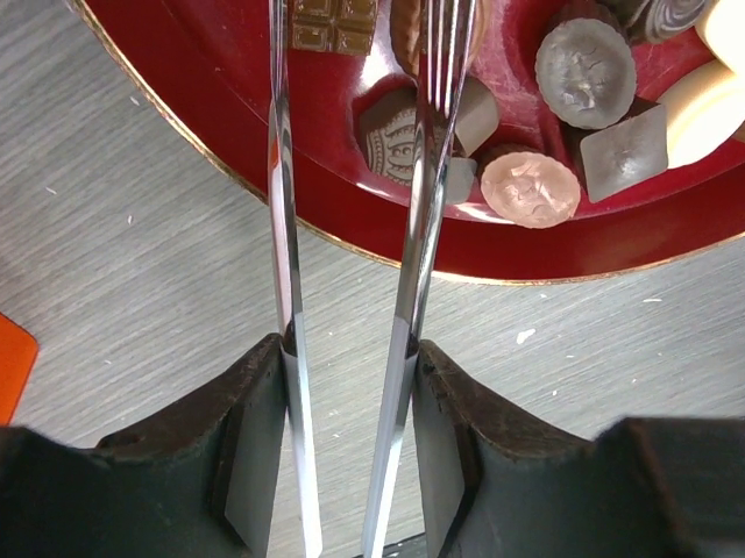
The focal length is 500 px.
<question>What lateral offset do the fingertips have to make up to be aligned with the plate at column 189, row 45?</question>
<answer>42 mm left</answer>
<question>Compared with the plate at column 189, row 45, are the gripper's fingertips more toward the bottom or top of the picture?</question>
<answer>bottom</answer>
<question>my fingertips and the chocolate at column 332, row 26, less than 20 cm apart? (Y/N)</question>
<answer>Y</answer>
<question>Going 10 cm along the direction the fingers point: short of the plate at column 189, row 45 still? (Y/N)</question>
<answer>N</answer>
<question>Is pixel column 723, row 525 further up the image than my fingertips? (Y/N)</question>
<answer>N</answer>
